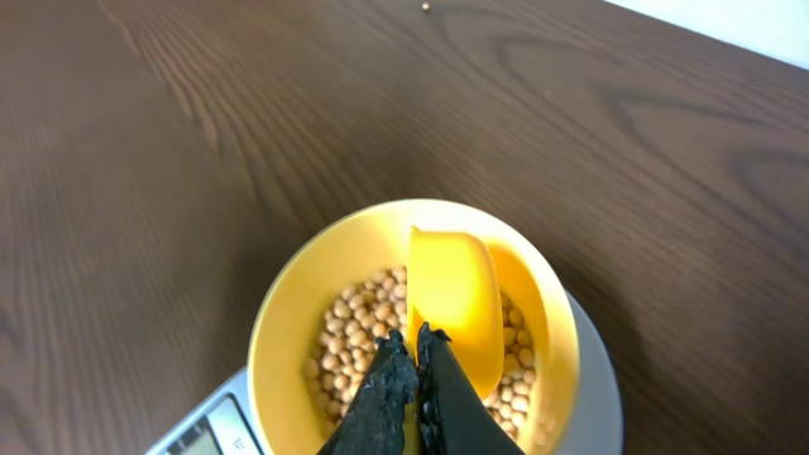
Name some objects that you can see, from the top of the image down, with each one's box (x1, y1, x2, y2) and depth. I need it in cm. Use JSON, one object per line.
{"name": "yellow bowl", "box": [248, 200, 579, 455], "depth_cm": 16.8}
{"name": "digital kitchen scale", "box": [145, 294, 623, 455], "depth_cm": 20.1}

